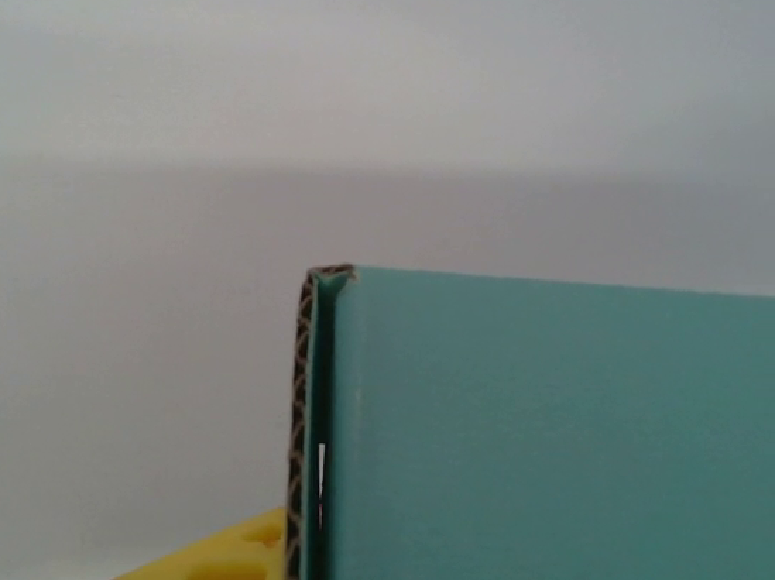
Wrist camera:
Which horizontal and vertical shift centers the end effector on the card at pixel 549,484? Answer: 22 mm right; 33 mm up.
